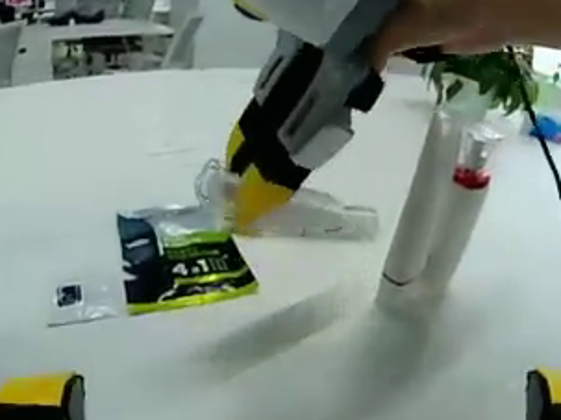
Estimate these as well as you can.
How far does the camera sit from point <43, 13> (millimetres)? Tell me briefly.
Depth: 4291 mm.
does the camera sit more than 500 mm from point <400, 396>
True or false?
false
What depth would a depth sensor at the camera report for point <58, 222> (millimetres)? Tell me briefly.
Close to 390 mm.
Estimate how far point <369, 317> lies from point <400, 396> in the physical scene. I need it in millimetres. Tell me briefly.
That's roughly 86 mm.
Please compare point <171, 258> and point <258, 352> and say which is nearer to the camera. Tell me briefly.
Point <258, 352> is nearer the lens.
What's the depth to point <63, 174> (millimetres)? Tell me briefly.
It's 485 mm away.
Depth of point <369, 317> from the viewer (millimetres)? Tell me briefly.
330 mm or so.
